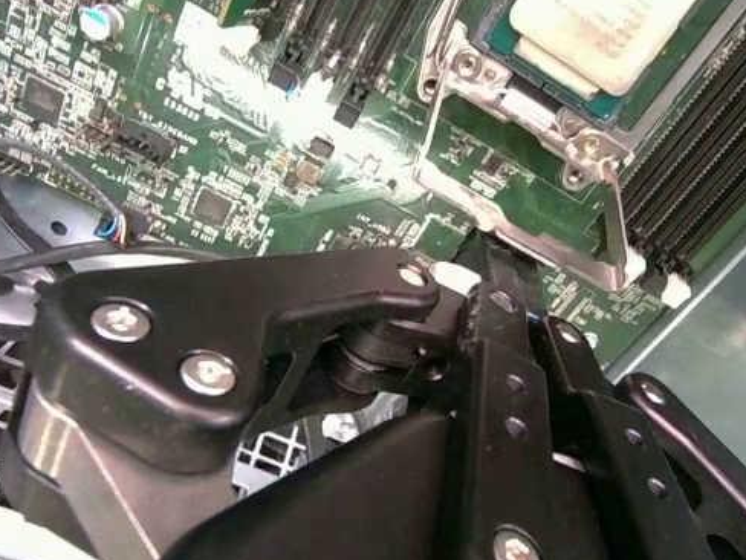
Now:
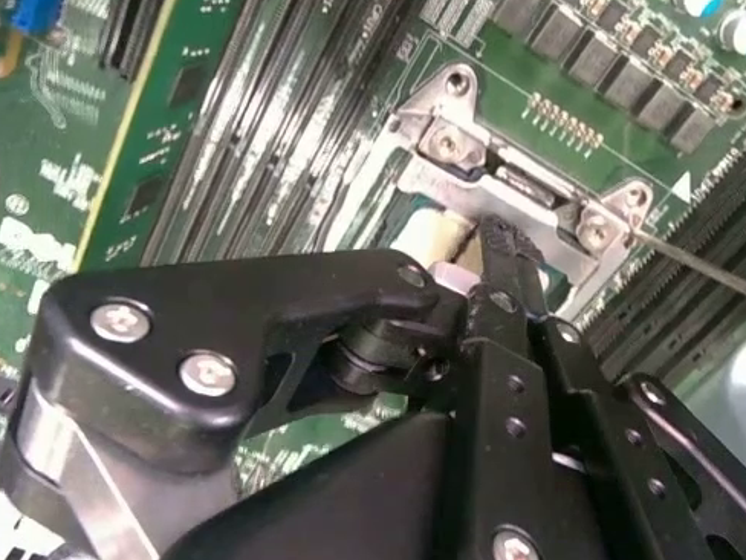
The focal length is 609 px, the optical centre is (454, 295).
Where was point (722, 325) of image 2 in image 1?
out of view
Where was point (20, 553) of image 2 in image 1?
hidden
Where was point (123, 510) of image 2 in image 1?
on the gripper
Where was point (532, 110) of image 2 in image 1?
out of view
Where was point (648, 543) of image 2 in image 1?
on the gripper
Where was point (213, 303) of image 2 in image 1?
on the gripper
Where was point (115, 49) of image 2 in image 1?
out of view
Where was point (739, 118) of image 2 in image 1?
out of view
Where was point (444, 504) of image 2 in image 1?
on the gripper
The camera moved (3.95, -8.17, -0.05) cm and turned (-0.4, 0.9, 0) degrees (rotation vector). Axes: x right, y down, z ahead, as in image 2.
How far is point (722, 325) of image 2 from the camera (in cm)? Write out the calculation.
Same point in image 1: out of view, so can't triangulate
Depth by eye ≈ 18.3 cm
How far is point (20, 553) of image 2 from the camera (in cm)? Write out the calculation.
Same point in image 1: hidden, so can't triangulate
Depth by eye ≈ 24.4 cm
